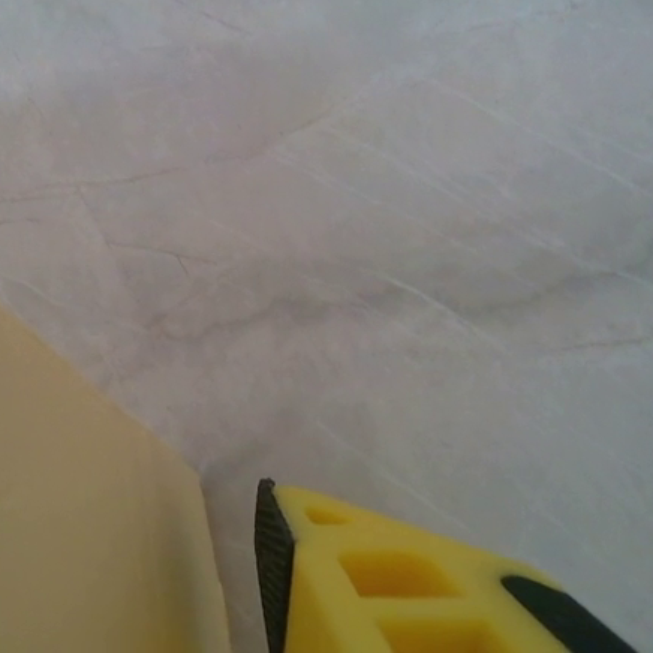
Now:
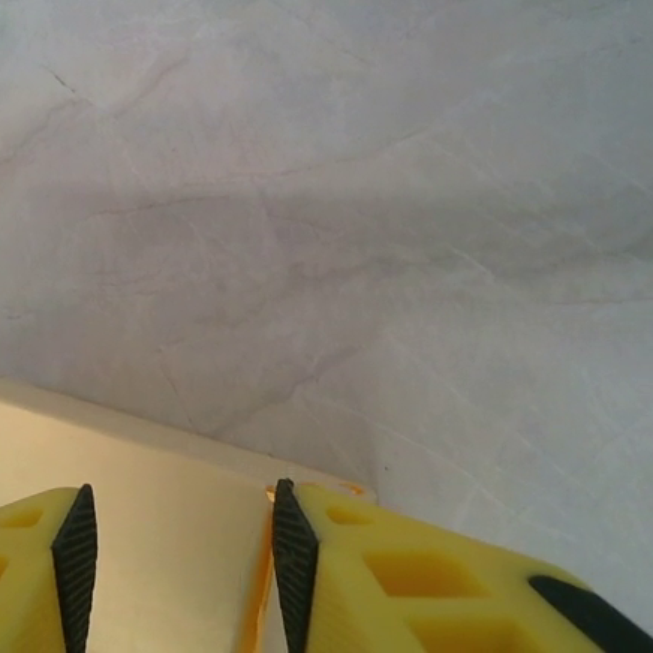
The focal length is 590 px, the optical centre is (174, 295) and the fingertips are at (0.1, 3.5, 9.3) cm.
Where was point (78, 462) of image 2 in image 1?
out of view
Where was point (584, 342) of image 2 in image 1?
[601, 405]
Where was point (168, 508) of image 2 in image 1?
out of view
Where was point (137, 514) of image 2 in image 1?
out of view
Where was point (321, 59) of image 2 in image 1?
[171, 24]
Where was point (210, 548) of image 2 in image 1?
out of view
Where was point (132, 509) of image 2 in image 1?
out of view
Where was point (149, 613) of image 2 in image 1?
out of view
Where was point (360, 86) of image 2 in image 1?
[230, 58]
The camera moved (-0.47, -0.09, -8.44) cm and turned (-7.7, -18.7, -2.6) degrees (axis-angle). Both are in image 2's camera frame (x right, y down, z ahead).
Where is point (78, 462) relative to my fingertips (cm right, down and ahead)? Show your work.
In image 1: out of view, so can't triangulate
Depth by eye ≈ 12.7 cm
Right of the camera = (x - centre x) · depth / focal length = (78 - 174) · 12.7 / 590 = -2.1 cm
Down from the camera = (y - centre y) · depth / focal length = (462 - 295) · 12.7 / 590 = 3.6 cm
Offset = (right, down, depth) - fingertips = (-2.1, 3.6, 12.7) - (0.1, 3.5, 9.3) = (-2.2, 0.1, 3.4) cm
Between the fingers? no
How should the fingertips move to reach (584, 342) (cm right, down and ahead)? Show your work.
In image 1: (601, 405)
Lens distortion: small
With the camera's turn undone = (601, 405) rotated by (7.7, 18.7, 2.6) degrees = (979, 382)
Disparity in x = 979 - 584 = 395 px
Pixels from centre = 979 - 174 = 805 px
Depth = (focal length · move right - pixels from centre · move ahead) / disparity = (590 · (-0.47) - 805 · (-8.44)) / 395 = (-277.3 - (-6794.2)) / 395 = 6516.9 / 395 = 16.5 cm
Right of the camera = (x - centre x) · depth / focal length = (584 - 174) · 16.5 / 590 = 11.5 cm
Down from the camera = (y - centre y) · depth / focal length = (342 - 295) · 16.5 / 590 = 1.3 cm
Offset = (right, down, depth) - fingertips = (11.5, 1.3, 16.5) - (0.1, 3.5, 9.3) = (11.4, -2.2, 7.2) cm
Between the fingers? no
